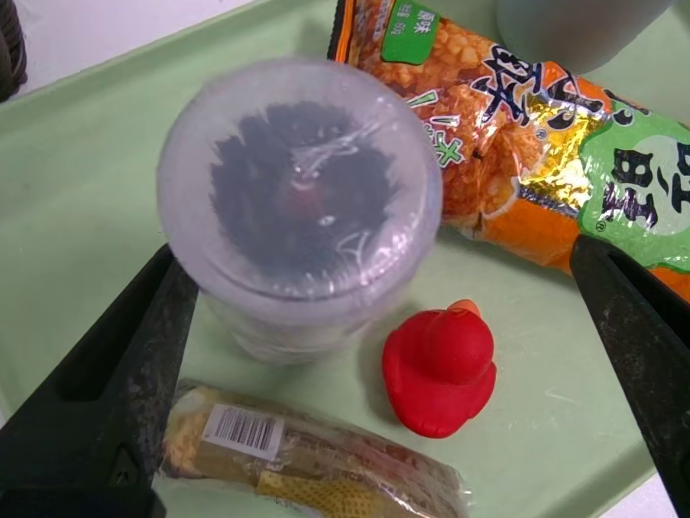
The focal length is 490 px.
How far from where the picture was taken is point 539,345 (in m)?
0.22

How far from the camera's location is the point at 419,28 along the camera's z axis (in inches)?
7.28

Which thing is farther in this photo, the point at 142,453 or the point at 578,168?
the point at 578,168

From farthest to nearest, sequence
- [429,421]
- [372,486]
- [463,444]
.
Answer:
[463,444] > [429,421] > [372,486]

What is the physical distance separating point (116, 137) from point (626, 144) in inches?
8.46

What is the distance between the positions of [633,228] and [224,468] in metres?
0.17

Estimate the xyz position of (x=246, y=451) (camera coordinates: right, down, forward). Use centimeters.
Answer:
(-3.2, 6.2, 15.9)

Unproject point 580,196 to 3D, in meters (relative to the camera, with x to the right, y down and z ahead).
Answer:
(0.089, -0.024, 0.186)

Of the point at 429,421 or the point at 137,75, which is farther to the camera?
the point at 137,75

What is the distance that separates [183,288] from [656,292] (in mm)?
98

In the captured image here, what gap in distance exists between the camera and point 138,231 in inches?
8.44

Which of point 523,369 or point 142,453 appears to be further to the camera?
point 523,369

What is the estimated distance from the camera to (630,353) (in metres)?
0.10

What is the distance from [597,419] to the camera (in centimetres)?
21.4

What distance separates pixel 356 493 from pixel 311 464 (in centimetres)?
1.8

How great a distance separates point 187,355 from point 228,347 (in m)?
0.02

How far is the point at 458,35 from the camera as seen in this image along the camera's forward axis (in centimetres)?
18.3

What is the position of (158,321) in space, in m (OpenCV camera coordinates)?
(-0.035, 0.012, 0.092)

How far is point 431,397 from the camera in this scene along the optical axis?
0.611 ft

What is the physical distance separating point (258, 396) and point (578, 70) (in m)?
0.22

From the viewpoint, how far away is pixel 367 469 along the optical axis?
165 millimetres

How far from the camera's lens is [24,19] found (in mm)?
234

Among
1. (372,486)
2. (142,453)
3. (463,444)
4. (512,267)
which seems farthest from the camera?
(512,267)
